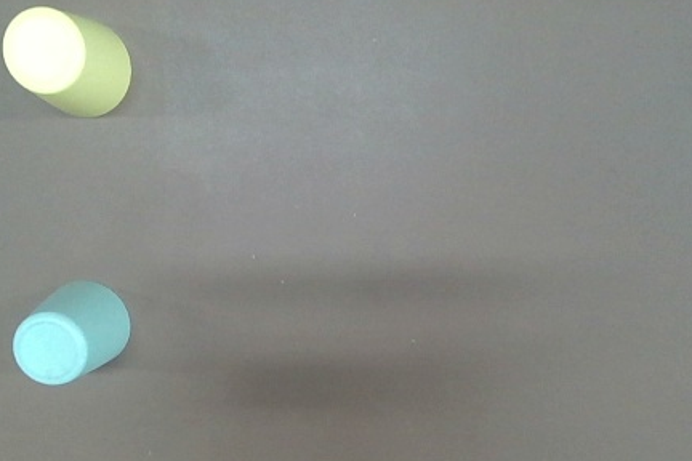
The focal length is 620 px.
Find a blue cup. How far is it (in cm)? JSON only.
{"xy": [79, 330], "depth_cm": 45.6}
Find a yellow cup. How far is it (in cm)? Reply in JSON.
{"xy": [61, 55], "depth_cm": 41.5}
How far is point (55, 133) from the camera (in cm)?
50.8
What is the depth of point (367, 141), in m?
0.504
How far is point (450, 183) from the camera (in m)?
0.509
